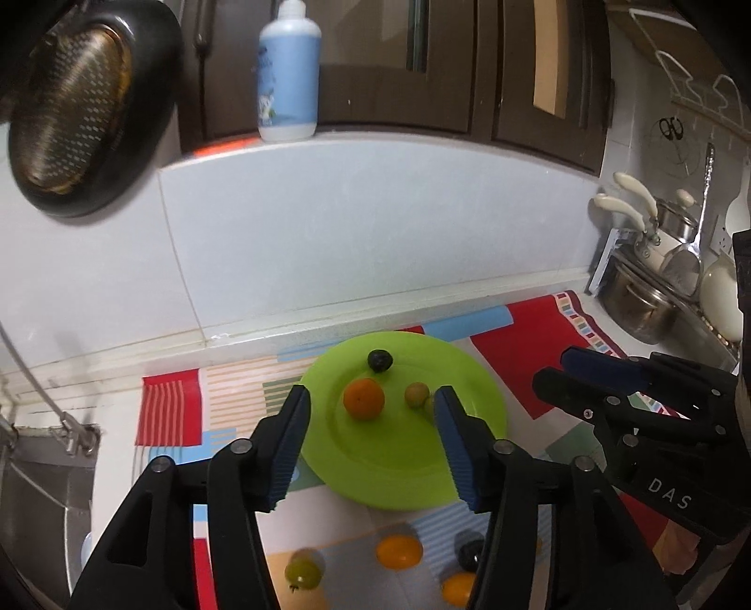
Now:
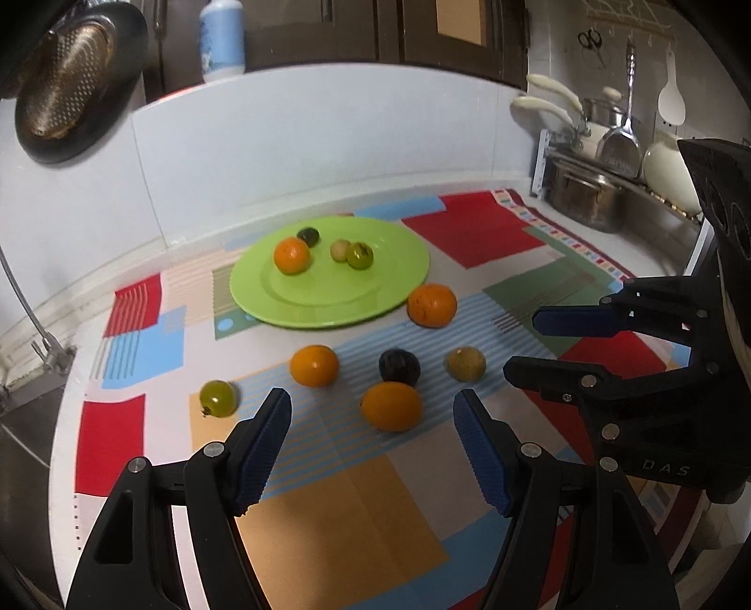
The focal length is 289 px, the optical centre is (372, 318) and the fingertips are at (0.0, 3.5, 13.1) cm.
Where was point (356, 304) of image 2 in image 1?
[436, 479]
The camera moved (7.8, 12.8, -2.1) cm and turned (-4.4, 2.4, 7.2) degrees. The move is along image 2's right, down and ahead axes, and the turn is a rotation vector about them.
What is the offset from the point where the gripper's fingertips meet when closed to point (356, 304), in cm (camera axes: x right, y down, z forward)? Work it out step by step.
In image 1: (436, 479)
Lens distortion: too large to triangulate
Depth ≈ 25.7 cm
Right of the camera = (x - centre x) × depth / focal length = (356 - 372) × 25.7 / 289 = -1.4 cm
Down from the camera = (y - centre y) × depth / focal length = (304 - 318) × 25.7 / 289 = -1.2 cm
Offset = (right, down, depth) - fingertips = (-1.4, -1.2, 25.7) - (0.0, 3.5, 13.1) = (-1.4, -4.7, 12.6) cm
Would closing now pinch that exact spot? no
